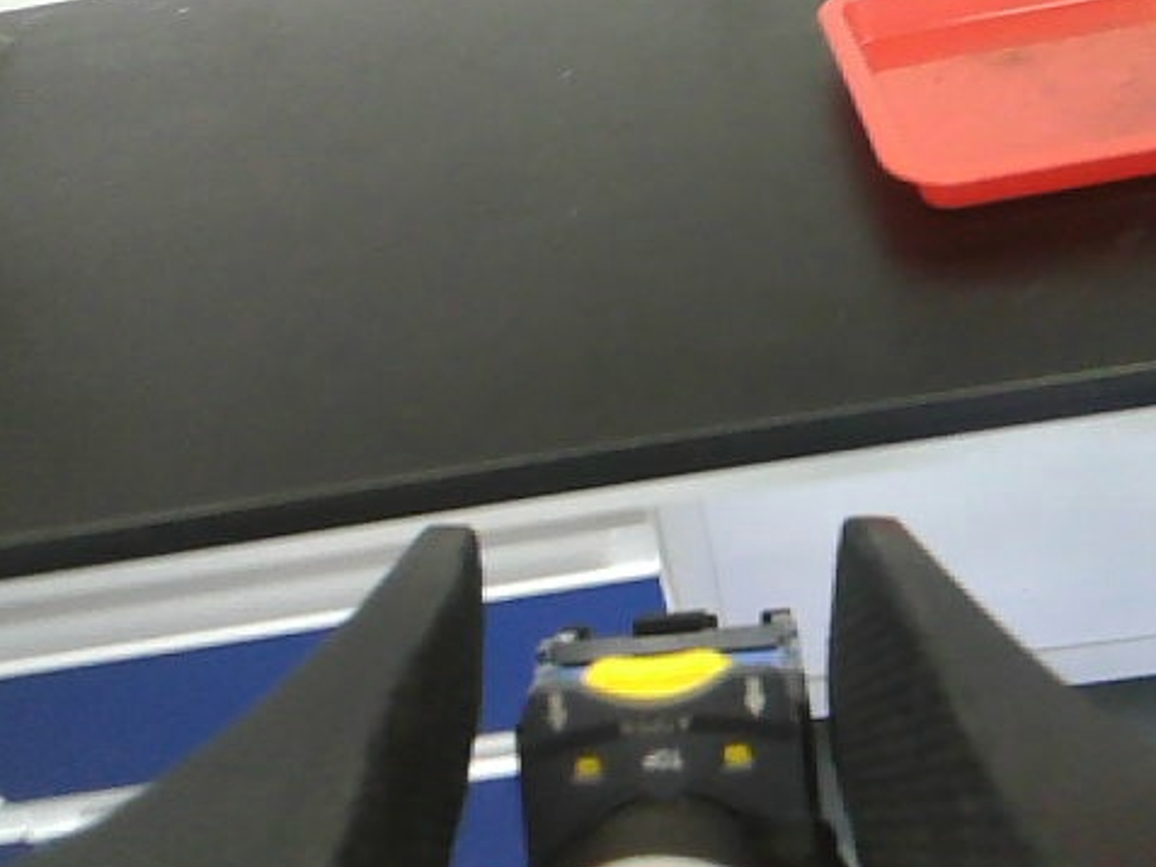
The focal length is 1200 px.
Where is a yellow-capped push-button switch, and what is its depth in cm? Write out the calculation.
Position in the image: (631, 676)
Edges: (585, 682), (725, 669)
Apparent size = √((725 - 585)² + (682 - 669)²) = 141 px
Real size ≈ 1.5 cm
Distance from the camera = focal length · real size / apparent size = 1200 · 1.5 / 141 = 12.8 cm
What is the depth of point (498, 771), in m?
0.685
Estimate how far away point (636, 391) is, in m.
0.537
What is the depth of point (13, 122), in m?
0.915
